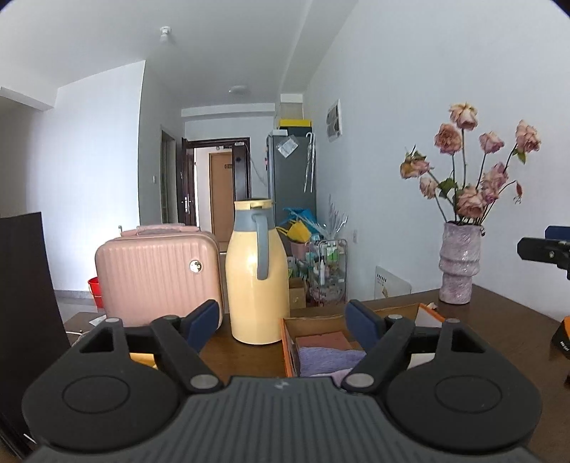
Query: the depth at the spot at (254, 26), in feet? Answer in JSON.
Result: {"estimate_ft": 6.2}
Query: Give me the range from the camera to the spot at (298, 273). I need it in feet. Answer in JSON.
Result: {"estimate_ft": 9.2}
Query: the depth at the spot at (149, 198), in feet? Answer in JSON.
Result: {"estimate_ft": 9.0}
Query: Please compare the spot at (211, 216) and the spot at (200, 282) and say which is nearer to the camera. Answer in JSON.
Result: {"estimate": "spot at (200, 282)"}
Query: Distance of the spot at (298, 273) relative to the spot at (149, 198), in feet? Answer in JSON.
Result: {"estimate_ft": 6.2}
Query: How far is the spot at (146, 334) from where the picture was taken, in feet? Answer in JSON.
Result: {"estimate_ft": 0.3}
